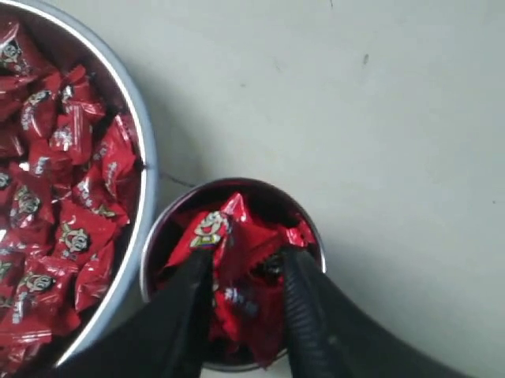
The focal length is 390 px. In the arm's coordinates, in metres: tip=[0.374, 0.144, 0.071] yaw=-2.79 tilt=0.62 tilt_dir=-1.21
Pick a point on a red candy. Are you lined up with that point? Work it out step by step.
Red candy: pixel (83, 232)
Going straight down, the gripper lands at: (248, 275)
Gap right in the image ≈ -0.081 m
Gap up in the image ≈ 0.020 m
Image right, in the arm's axes = (cos(yaw), sin(yaw)) = (cos(-2.79), sin(-2.79)) = (-0.939, -0.344)
Image up, in the arm's axes = (-sin(yaw), cos(yaw)) = (0.344, -0.939)
Move = gap right × image right + gap up × image up = -0.081 × (-0.939, -0.344) + 0.020 × (0.344, -0.939) = (0.083, 0.009) m
Target = tip + move = (0.374, 0.144) + (0.083, 0.009) = (0.457, 0.153) m
Length of the move = √(0.083² + 0.009²) = 0.083 m
Lined up (within 0.02 m)? 0.083 ≥ 0.02, so no
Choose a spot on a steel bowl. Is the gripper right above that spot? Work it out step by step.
Steel bowl: pixel (65, 41)
Going straight down, the gripper lands at: (248, 275)
Gap right in the image ≈ -0.103 m
Gap up in the image ≈ 0.126 m
Image right, in the arm's axes = (cos(yaw), sin(yaw)) = (cos(-2.79), sin(-2.79)) = (-0.939, -0.344)
Image up, in the arm's axes = (-sin(yaw), cos(yaw)) = (0.344, -0.939)
Move = gap right × image right + gap up × image up = -0.103 × (-0.939, -0.344) + 0.126 × (0.344, -0.939) = (0.140, -0.083) m
Target = tip + move = (0.374, 0.144) + (0.140, -0.083) = (0.514, 0.061) m
Length of the move = √(0.140² + (-0.083)²) = 0.163 m
Lined up (within 0.02 m)? 0.163 ≥ 0.02, so no
